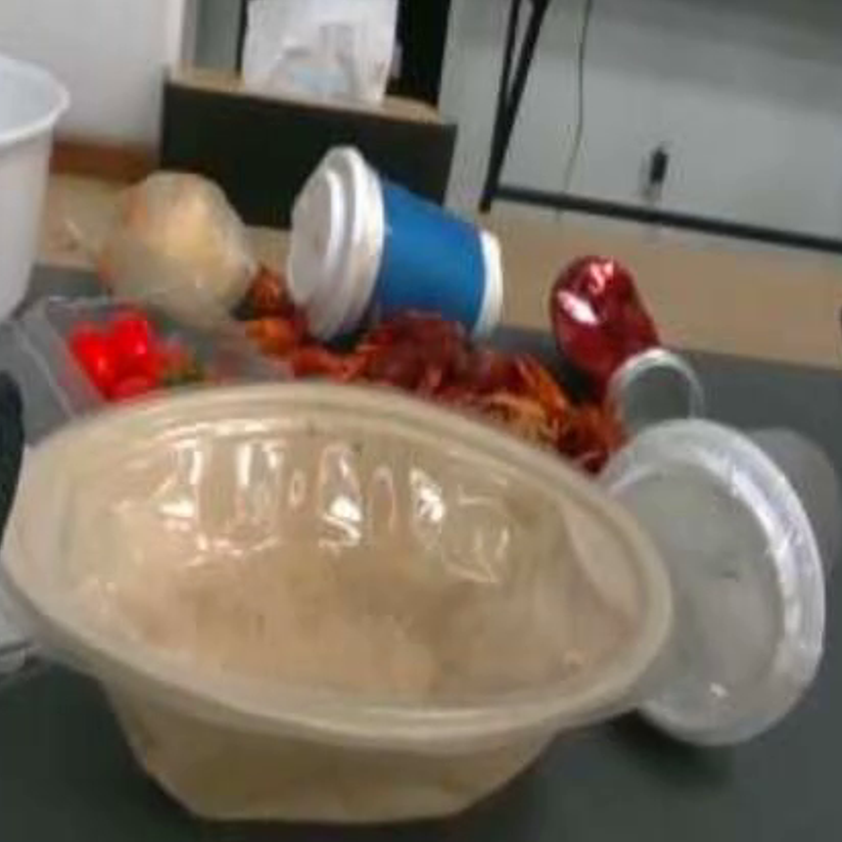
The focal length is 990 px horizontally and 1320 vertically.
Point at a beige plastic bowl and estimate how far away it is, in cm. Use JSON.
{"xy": [344, 599], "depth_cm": 33.6}
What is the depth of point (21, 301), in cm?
55.3
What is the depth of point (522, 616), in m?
0.318
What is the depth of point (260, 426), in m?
0.339
